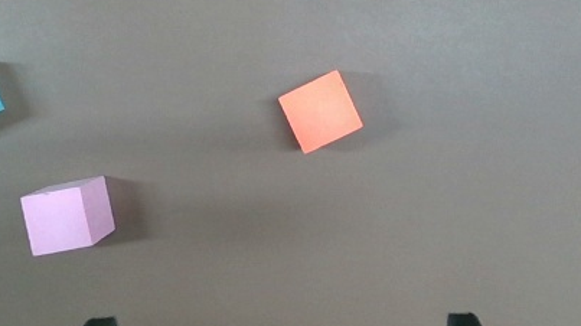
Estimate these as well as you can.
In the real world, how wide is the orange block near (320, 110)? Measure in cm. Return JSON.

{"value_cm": 6.1}

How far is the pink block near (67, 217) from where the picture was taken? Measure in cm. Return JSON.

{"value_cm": 53.6}

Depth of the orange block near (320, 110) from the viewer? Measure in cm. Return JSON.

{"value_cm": 52.5}

